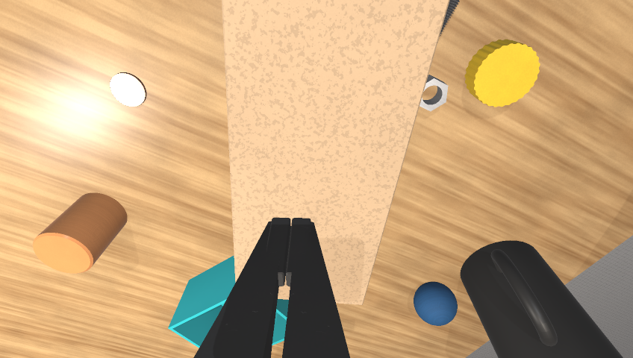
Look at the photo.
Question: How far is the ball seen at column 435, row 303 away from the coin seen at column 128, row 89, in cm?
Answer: Just about 30.4 cm.

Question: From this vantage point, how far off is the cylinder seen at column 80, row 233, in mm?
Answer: It's 229 mm away.

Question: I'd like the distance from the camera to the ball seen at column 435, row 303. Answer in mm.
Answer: It's about 288 mm away.

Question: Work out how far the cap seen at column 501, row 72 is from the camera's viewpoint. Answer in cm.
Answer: Estimated at 19.6 cm.

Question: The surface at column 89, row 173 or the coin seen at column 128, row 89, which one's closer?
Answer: The coin seen at column 128, row 89 is closer.

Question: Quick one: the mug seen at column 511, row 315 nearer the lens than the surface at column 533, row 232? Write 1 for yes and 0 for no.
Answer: 1

